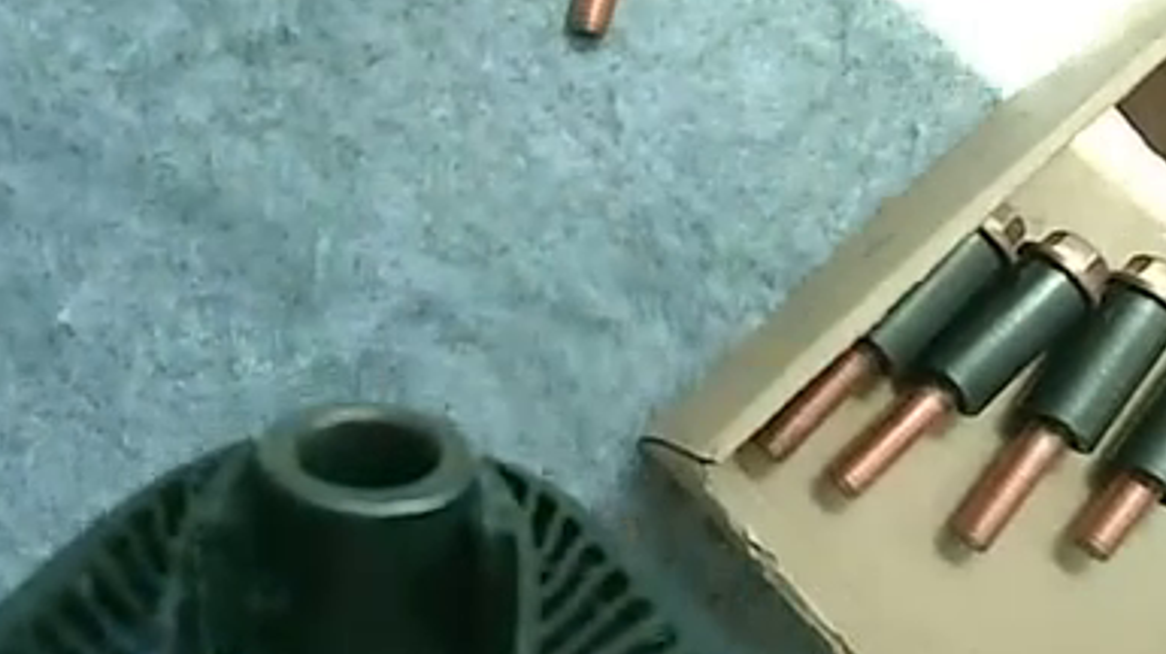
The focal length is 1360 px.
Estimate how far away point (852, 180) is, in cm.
30.9
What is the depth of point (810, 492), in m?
0.301
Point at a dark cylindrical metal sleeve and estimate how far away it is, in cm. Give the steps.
Pixel: (358, 528)
Edge pixels: (260, 625), (447, 627)
Size in the image = sqrt((447 - 260)**2 + (627 - 625)**2) = 187 px
True size ~ 1.6 cm
Distance = focal length * true size / size in the image = 1360 * 1.6 / 187 = 11.6 cm
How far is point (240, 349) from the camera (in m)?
0.294
